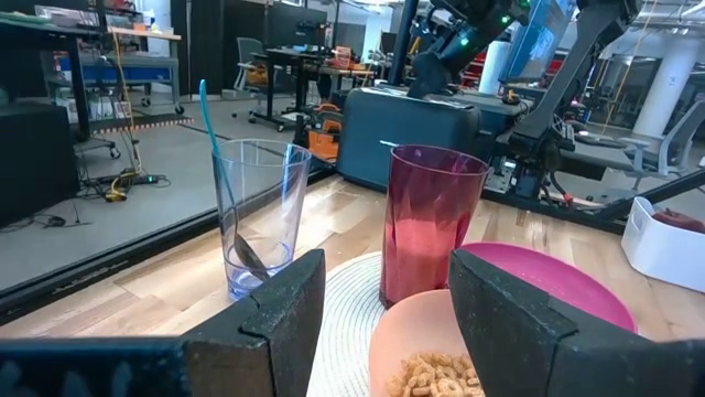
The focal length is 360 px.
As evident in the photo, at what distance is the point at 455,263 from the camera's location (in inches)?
3.96

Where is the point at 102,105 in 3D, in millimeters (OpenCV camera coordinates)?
(-2351, -897, 3284)

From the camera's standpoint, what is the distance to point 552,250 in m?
0.547

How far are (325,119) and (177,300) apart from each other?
2.753 meters

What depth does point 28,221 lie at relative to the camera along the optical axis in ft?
6.290

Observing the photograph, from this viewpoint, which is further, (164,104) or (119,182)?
(164,104)

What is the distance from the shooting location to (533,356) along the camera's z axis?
0.211 feet

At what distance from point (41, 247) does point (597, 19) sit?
230.8 cm

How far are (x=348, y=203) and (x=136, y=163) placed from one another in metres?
2.787

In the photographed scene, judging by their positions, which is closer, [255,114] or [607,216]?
[607,216]

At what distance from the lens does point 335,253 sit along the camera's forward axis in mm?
458

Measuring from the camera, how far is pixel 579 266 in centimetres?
51.3

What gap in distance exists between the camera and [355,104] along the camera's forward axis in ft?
2.098

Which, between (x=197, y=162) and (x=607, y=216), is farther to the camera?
(x=197, y=162)

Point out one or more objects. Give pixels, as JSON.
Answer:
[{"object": "clear glass", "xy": [256, 225]}, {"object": "teal-handled spoon", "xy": [206, 116]}]

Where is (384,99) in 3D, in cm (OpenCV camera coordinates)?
(5.0, -17.5, 61.3)

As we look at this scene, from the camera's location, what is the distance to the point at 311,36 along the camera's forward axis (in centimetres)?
431.6

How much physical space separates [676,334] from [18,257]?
2.294 metres
